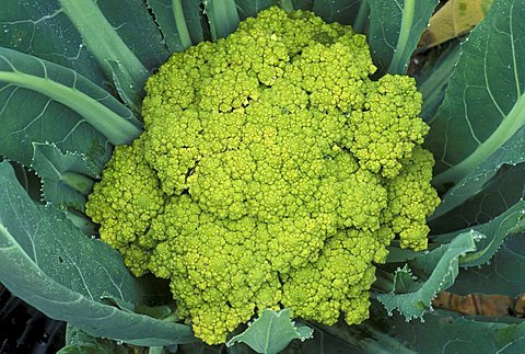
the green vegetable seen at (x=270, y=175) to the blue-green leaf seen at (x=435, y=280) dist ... 11.3 cm
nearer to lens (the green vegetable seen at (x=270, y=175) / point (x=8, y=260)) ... point (x=8, y=260)
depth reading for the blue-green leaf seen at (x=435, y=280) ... 58.3 cm
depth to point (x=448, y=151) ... 69.6 cm
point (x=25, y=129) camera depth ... 64.6 cm
